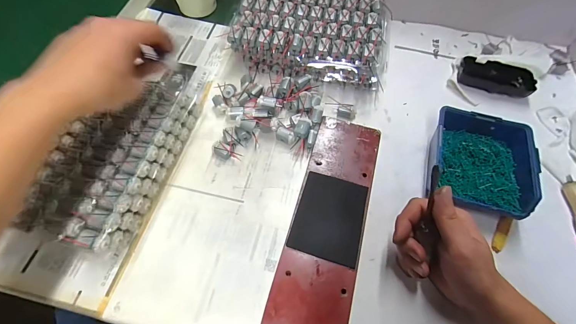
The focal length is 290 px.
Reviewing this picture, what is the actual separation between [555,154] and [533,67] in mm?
153

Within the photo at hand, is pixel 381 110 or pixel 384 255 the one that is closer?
pixel 384 255

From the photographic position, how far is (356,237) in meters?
0.328

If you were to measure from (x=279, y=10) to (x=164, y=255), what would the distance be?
1.277ft

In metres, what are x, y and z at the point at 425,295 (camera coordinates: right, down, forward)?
(0.154, 0.150, 0.327)

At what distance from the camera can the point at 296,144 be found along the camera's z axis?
413 mm

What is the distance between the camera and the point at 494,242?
355 millimetres

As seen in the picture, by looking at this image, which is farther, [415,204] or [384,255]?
[384,255]

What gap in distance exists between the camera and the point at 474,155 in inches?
14.90

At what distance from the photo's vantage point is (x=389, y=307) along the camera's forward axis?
318mm

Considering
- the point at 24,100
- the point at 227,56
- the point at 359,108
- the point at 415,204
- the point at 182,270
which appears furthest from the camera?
the point at 227,56

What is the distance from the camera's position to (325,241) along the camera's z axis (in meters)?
0.325

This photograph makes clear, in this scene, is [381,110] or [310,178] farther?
[381,110]

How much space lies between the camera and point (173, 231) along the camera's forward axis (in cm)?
35.4

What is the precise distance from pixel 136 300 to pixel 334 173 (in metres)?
0.269

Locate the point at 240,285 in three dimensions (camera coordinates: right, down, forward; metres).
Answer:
(-0.054, 0.140, 0.330)

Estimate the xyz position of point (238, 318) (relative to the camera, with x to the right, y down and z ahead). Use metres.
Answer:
(-0.054, 0.169, 0.315)

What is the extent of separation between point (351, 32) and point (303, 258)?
33.4 cm

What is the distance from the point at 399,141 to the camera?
1.398ft

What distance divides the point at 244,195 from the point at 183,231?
0.085m

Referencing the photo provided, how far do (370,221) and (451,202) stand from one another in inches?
4.26

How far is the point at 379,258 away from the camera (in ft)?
1.112

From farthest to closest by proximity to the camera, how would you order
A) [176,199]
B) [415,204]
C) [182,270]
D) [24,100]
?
1. [176,199]
2. [182,270]
3. [415,204]
4. [24,100]
